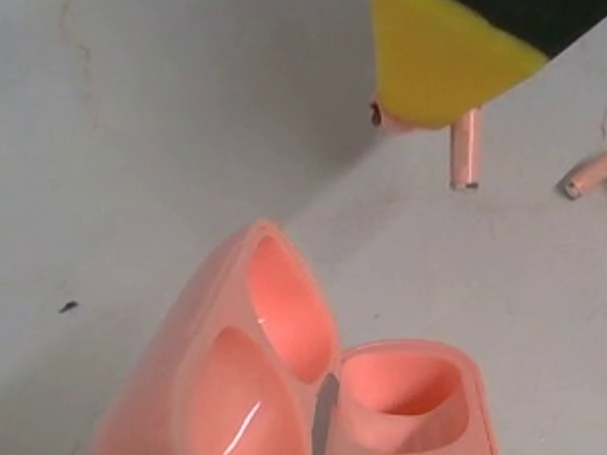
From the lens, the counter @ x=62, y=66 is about 23 cm away.
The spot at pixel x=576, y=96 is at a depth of 25 cm.
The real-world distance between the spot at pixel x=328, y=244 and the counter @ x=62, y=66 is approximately 9 cm.
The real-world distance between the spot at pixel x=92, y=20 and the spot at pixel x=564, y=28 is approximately 16 cm.
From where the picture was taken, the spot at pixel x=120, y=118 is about 22 cm away.
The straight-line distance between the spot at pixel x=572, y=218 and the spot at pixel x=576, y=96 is 5 cm.
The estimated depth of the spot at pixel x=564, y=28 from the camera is 13 cm.
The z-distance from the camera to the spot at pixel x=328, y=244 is 20 cm.
